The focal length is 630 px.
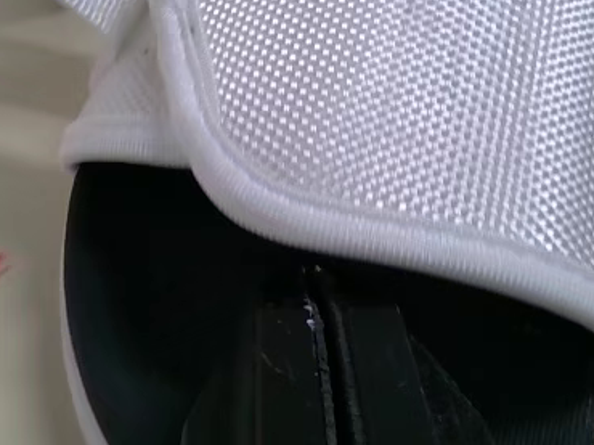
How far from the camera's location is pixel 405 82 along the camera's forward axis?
88 millimetres

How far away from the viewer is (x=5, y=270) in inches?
4.47

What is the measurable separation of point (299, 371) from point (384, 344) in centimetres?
1.0

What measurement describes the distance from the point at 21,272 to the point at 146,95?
43 mm

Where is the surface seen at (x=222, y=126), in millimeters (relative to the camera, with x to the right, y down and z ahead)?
(-10, -13, 86)

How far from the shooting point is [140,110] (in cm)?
9.8

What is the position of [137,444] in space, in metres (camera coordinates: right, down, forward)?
(-0.023, 0.032, 0.090)

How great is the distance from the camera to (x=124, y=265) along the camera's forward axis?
0.333ft

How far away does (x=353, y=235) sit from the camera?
0.08 m

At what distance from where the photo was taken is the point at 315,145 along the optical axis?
0.08 meters

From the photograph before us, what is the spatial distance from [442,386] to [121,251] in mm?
57

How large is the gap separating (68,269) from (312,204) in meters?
0.05

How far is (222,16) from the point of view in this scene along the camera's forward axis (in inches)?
3.70

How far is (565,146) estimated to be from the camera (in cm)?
9.0

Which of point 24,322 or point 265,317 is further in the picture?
point 24,322

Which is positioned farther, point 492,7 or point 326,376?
point 492,7

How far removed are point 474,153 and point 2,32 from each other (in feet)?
0.36

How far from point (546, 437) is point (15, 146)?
4.30 inches

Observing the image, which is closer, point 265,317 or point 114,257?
point 265,317

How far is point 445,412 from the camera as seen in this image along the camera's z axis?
0.07 m

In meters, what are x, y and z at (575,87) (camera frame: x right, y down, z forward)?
(0.040, -0.019, 0.094)
